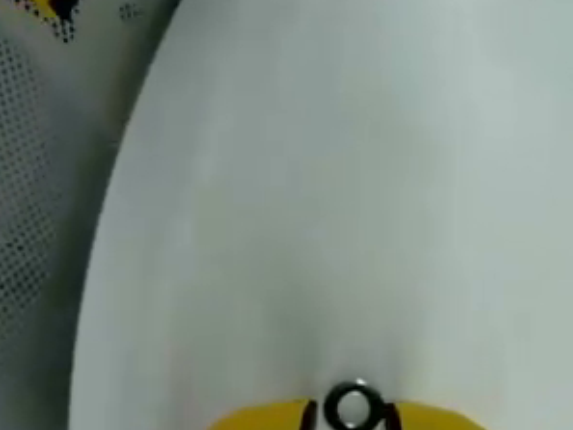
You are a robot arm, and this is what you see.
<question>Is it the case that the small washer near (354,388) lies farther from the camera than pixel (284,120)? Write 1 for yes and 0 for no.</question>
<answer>0</answer>
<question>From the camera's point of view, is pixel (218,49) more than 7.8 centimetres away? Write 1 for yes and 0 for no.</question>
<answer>1</answer>
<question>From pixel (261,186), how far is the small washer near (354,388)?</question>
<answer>7.6 centimetres</answer>
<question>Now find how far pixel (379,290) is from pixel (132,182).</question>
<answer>10.2 centimetres</answer>
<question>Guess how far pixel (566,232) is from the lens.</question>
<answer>12.6 centimetres</answer>
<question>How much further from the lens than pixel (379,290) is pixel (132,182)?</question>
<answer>2.3 centimetres</answer>
